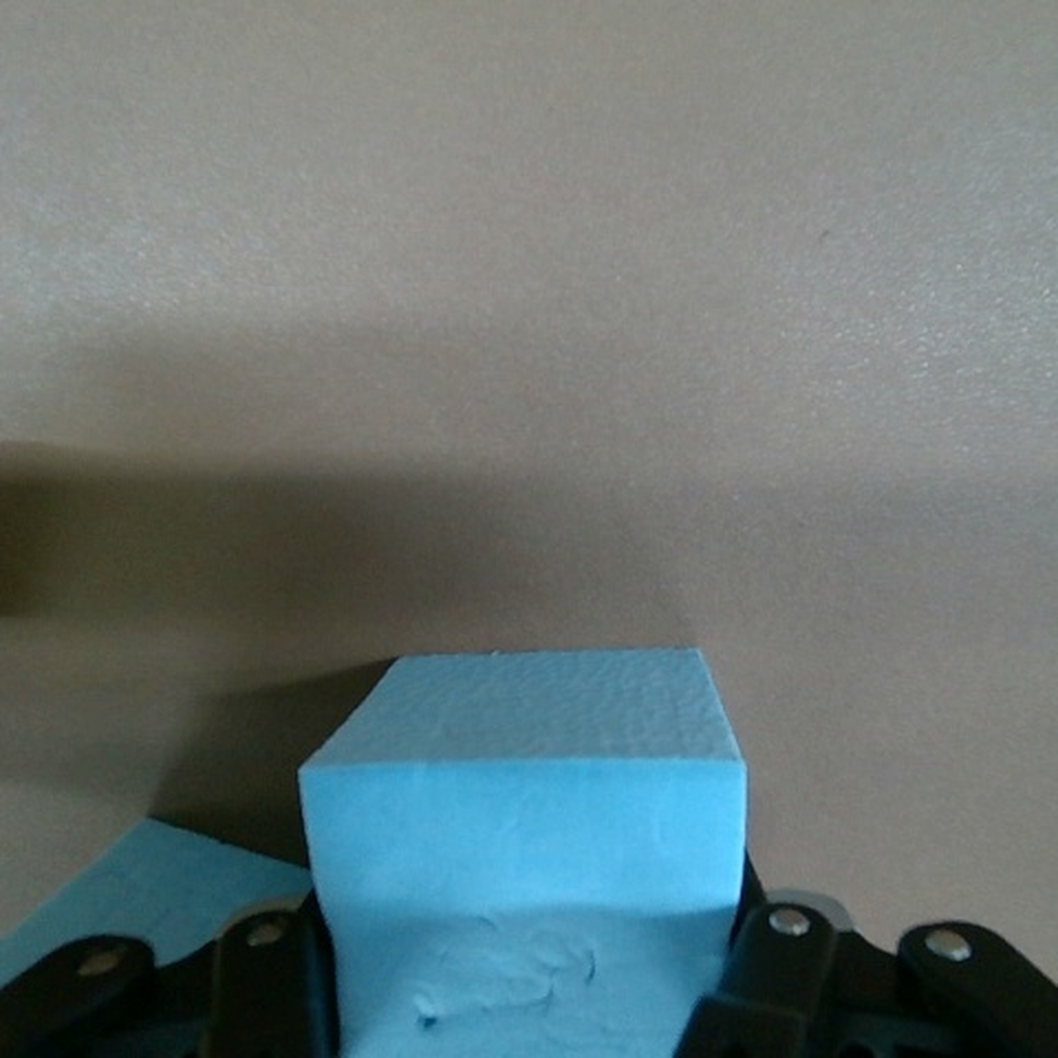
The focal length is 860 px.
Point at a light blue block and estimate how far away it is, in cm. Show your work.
Pixel: (527, 816)
Edges: (311, 854), (741, 854)
Span in the image = 741 - 311 = 430 px
True span ≈ 5.5 cm
Distance = focal length · true span / span in the image = 860 · 5.5 / 430 = 11.0 cm
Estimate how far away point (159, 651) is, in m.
0.168
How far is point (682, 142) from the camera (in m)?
0.156
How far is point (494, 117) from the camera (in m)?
0.156
